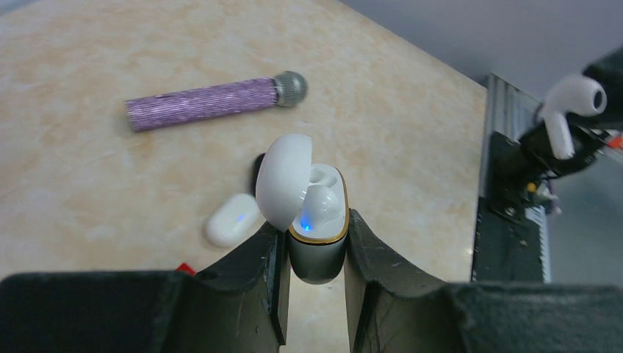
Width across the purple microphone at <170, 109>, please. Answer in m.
0.038 meters.
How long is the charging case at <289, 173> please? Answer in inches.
2.1 inches.
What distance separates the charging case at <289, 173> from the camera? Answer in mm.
107 millimeters.
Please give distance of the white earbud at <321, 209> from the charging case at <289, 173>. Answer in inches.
0.7 inches.
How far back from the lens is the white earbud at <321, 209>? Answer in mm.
112 millimeters.
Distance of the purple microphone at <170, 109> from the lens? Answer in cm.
37.3 centimeters.
